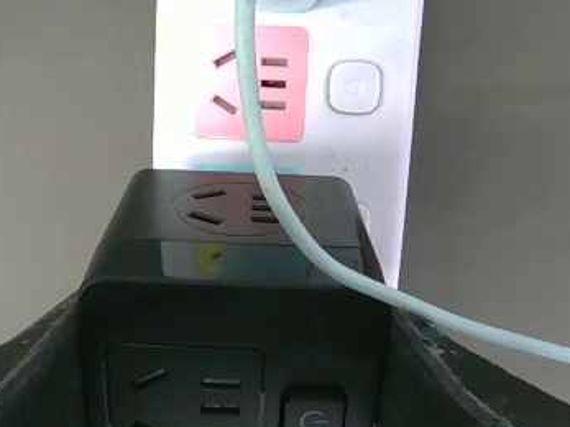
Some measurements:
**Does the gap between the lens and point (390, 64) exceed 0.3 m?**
No.

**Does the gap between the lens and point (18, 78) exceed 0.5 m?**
No.

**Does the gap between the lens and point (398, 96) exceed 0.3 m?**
No.

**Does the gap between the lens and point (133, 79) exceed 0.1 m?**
Yes.

